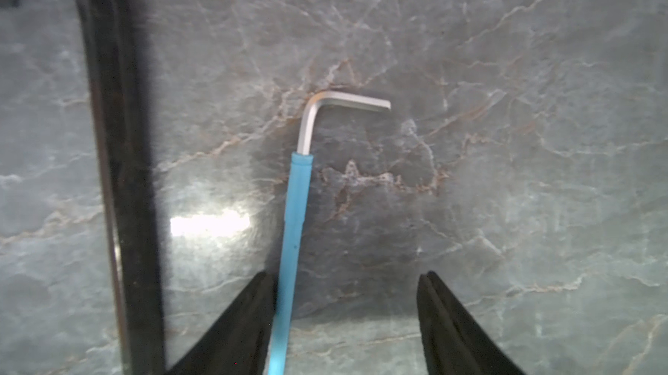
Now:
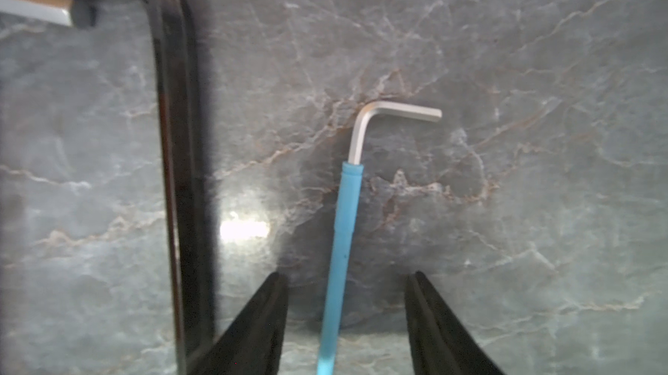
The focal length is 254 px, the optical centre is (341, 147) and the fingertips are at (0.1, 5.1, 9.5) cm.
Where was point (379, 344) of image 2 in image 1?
[334, 332]
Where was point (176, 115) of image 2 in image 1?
[109, 105]
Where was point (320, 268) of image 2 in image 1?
[273, 260]
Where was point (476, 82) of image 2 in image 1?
[424, 74]
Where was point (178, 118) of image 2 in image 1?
[111, 108]
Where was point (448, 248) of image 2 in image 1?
[400, 237]
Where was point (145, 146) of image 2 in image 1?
[82, 136]
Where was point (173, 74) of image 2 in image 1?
[103, 61]
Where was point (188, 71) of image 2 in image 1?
[122, 58]
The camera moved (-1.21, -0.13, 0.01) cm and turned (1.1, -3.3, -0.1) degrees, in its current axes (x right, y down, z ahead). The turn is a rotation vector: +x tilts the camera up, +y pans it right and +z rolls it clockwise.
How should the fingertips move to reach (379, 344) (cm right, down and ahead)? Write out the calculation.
In image 1: (334, 332)
Lens distortion: small
Without the rotation = (334, 332) rotated by (-1.1, 3.3, 0.1) degrees = (348, 340)
Disparity in x = 348 − 379 = -31 px
Pixels from centre = 348 − 341 = 7 px
Depth = (focal length × move right − pixels from centre × move ahead) / disparity = (254 × (-1.21) − 7 × 0.01) / (-31) = (-307.34 − 0.07) / (-31) = -307.41 / (-31) = 9.9 cm
Right of the camera ≈ 1.5 cm
Down from the camera ≈ 7.2 cm
Offset = (right, down, depth) − fingertips = (1.5, 7.2, 9.9) − (0.1, 5.1, 9.5) = (1.4, 2.1, 0.4) cm
Is that point where the fingertips would close? no
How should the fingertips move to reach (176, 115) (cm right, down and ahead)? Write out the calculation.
In image 1: (109, 105)
Lens distortion: small
Without the rotation = (109, 105) rotated by (-1.1, 3.3, 0.1) degrees = (135, 112)
Disparity in x = 135 − 176 = -41 px
Pixels from centre = 135 − 341 = -206 px
Depth = (focal length × move right − pixels from centre × move ahead) / disparity = (254 × (-1.21) − (-206) × 0.01) / (-41) = (-307.34 − (-2.06)) / (-41) = -305.28 / (-41) = 7.4 cm
Right of the camera = (x − centre x) × depth / focal length = (176 − 341) × 7.4 / 254 = -4.8 cm
Down from the camera = (y − centre y) × depth / focal length = (115 − 147) × 7.4 / 254 = -0.9 cm
Offset = (right, down, depth) − fingertips = (-4.8, -0.9, 7.4) − (0.1, 5.1, 9.5) = (-4.9, -6.0, -2.1) cm
Is that point where the fingertips would close? no
